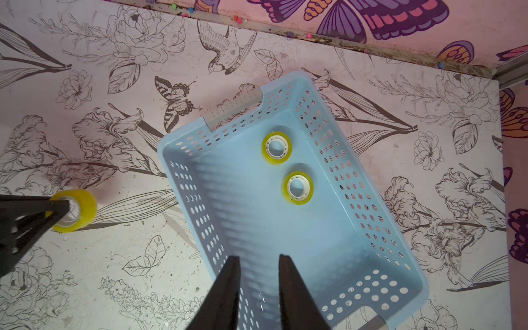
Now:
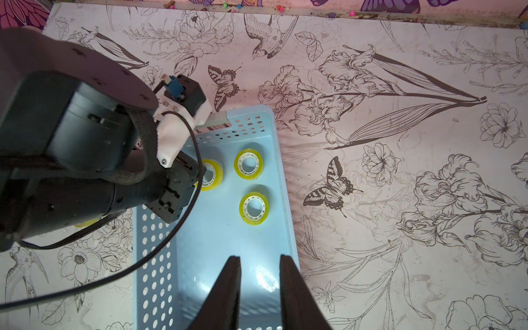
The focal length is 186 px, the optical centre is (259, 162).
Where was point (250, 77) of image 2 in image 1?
[206, 94]
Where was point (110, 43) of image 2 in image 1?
[9, 33]
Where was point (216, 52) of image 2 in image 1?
[165, 62]
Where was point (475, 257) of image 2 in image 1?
hidden
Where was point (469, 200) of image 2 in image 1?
[407, 217]
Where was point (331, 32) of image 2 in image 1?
[290, 53]
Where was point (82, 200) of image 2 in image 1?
moved
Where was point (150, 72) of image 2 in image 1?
[74, 79]
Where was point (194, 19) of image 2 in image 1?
[134, 17]
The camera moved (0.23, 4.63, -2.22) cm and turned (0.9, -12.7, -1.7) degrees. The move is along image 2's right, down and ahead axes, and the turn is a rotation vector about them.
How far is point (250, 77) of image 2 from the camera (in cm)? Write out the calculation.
In image 1: (206, 94)
Lens distortion: small, but non-square pixels can throw off triangulation
Depth by eye: about 35.7 cm
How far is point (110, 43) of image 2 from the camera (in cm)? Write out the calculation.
In image 1: (9, 33)
Lens distortion: small, but non-square pixels can throw off triangulation
Depth by eye: about 43.2 cm
